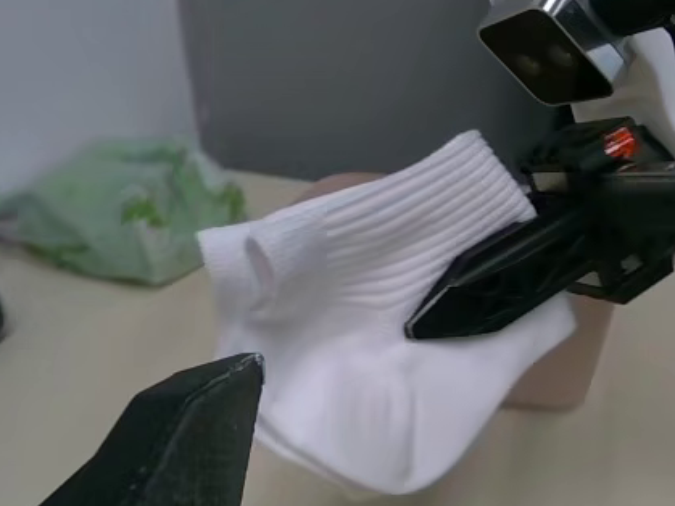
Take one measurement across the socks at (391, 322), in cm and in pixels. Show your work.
True size ~ 8.7 cm
Opposite edges: (341, 190), (446, 469)
Size in pixels = sqrt((446 - 341)**2 + (469 - 190)**2) = 298 px
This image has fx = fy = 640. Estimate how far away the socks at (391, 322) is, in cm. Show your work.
Depth = focal length * true size / size in pixels = 640 * 8.7 / 298 = 18.7 cm
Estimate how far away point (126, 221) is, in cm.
57.3
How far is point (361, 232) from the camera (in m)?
0.185
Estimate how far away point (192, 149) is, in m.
0.669
